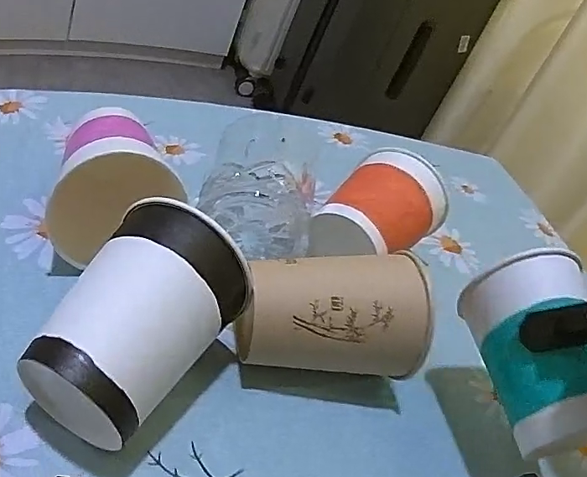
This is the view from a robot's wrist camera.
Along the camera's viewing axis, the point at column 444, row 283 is 38.1 centimeters out.
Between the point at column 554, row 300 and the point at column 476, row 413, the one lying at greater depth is the point at column 476, row 413.
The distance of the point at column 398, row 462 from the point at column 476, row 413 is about 7.5 centimeters.
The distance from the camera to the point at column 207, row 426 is 22.5 centimeters.
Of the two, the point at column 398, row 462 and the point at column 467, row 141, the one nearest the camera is the point at column 398, row 462.
